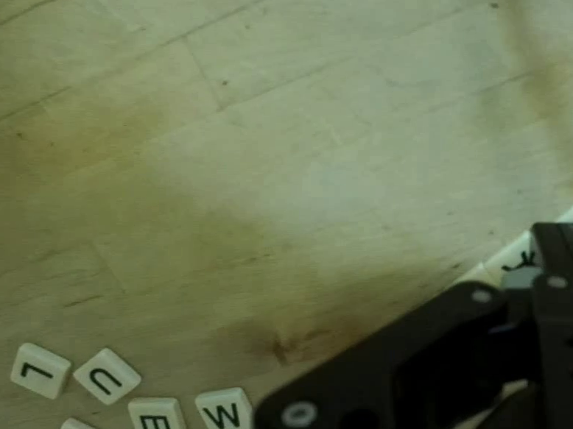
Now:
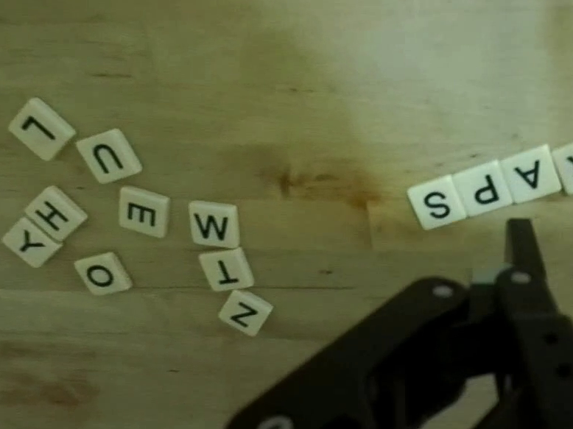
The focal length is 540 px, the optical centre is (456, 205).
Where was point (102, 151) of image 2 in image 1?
[97, 375]
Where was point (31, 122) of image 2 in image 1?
[27, 368]
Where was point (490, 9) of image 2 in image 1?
[412, 116]
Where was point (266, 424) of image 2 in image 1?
on the gripper
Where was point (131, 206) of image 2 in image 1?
[143, 418]
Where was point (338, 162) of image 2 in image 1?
[322, 315]
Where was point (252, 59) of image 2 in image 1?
[202, 243]
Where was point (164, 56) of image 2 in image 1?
[122, 267]
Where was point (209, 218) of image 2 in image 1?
[218, 408]
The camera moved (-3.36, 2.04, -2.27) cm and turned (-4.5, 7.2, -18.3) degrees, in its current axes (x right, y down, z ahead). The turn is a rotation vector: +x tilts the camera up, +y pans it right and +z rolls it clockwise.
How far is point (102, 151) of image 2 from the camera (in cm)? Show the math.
Same point in image 1: (97, 375)
Lens distortion: small
With the camera's turn undone = (97, 375) rotated by (4.5, -7.2, 18.3) degrees = (-37, 203)
Parallax in x = -37 - 102 = -139 px
Pixels from centre = -37 - 456 = -493 px
Depth = (focal length * move right - pixels from centre * move ahead) / parallax = (540 * (-3.36) - (-493) * (-2.27)) / (-139) = (-1814.4 - 1119.11) / (-139) = -2933.51 / (-139) = 21.1 cm
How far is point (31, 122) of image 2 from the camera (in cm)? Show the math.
Same point in image 1: (27, 368)
Lens distortion: small
With the camera's turn undone = (27, 368) rotated by (4.5, -7.2, 18.3) degrees = (-118, 172)
Parallax in x = -118 - 31 = -149 px
Pixels from centre = -118 - 456 = -574 px
Depth = (focal length * move right - pixels from centre * move ahead) / parallax = (540 * (-3.36) - (-574) * (-2.27)) / (-149) = (-1814.4 - 1302.98) / (-149) = -3117.38 / (-149) = 20.9 cm
